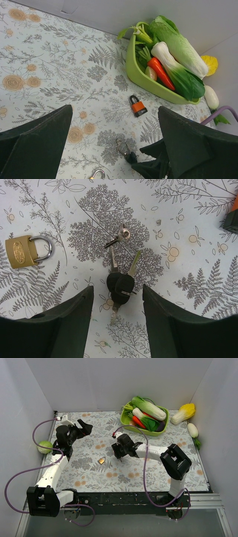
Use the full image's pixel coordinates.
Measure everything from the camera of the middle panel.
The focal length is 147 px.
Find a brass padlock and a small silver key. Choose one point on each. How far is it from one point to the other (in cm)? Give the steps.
Brass padlock: at (26, 250), depth ~ 17.3 cm
Small silver key: at (119, 238), depth ~ 16.9 cm
Offset across the image ~ 11.3 cm
Depth offset = 17.3 - 16.9 = 0.4 cm
Straight-line distance = sqrt(offset across the image**2 + depth offset**2) = sqrt(11.3**2 + 0.4**2) = 11.3 cm
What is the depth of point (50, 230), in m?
0.178
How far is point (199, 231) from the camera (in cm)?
15.7
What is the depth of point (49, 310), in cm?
8.4
